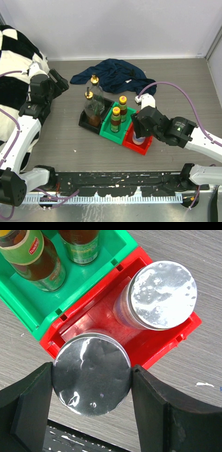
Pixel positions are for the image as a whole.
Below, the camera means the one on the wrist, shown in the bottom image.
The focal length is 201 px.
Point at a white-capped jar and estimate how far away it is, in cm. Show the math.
Position in the image: (91, 371)
Edges: (63, 403), (121, 345)
Span in the image = √((121 − 63)² + (403 − 345)²) = 82 px
Actual span ≈ 5.7 cm
Distance from the camera = focal length × actual span / span in the image = 201 × 5.7 / 82 = 14.0 cm
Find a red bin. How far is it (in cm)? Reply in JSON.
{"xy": [175, 338], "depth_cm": 24.2}
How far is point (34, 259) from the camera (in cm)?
18.6
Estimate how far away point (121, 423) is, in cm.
33.2
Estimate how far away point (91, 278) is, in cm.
23.9
